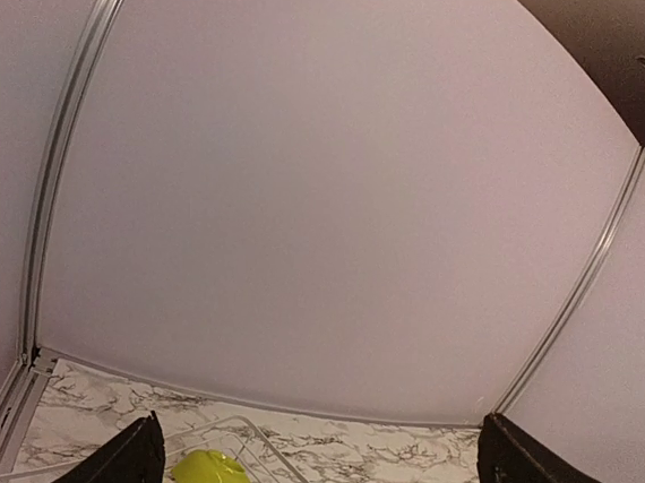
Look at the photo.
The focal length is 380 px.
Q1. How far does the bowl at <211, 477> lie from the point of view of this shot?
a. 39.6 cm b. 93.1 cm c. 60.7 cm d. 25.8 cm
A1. a

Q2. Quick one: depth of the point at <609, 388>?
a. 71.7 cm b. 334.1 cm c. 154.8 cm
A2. a

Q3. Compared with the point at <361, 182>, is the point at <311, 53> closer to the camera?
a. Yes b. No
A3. a

